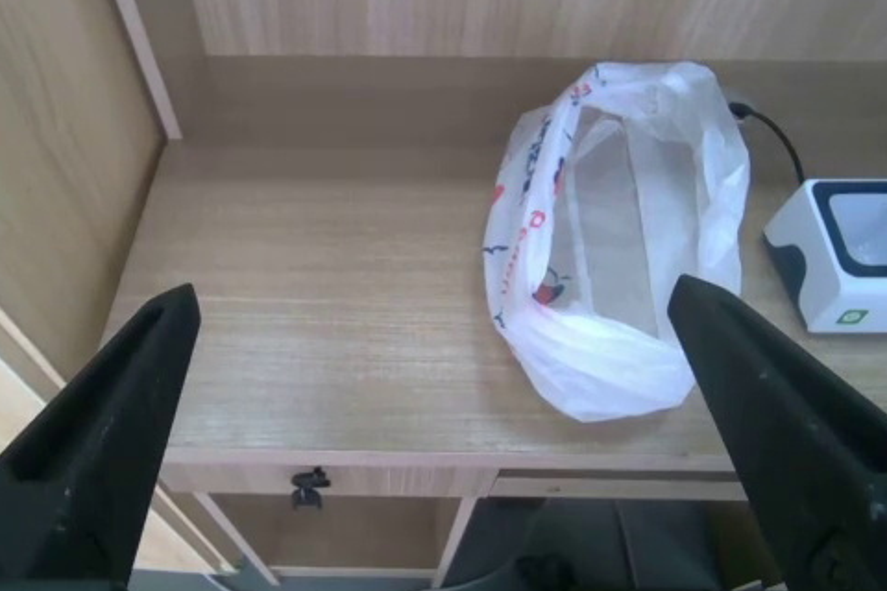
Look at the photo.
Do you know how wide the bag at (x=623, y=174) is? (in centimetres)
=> approx. 19.1 centimetres
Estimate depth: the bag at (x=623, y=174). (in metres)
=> approx. 0.577 metres
